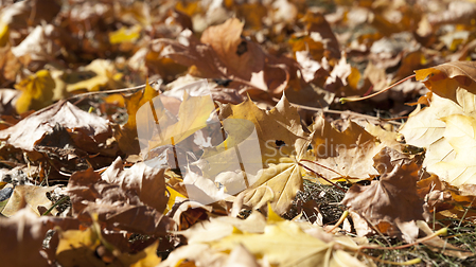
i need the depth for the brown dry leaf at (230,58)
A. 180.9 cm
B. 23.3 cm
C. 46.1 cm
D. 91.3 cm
C

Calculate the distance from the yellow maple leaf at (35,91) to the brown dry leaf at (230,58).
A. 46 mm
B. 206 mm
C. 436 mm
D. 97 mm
B

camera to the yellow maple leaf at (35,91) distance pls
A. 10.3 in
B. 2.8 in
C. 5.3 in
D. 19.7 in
D

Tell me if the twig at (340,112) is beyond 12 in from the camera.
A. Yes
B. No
A

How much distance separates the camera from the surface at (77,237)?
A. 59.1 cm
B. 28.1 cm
B

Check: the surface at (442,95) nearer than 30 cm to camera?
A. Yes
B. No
B

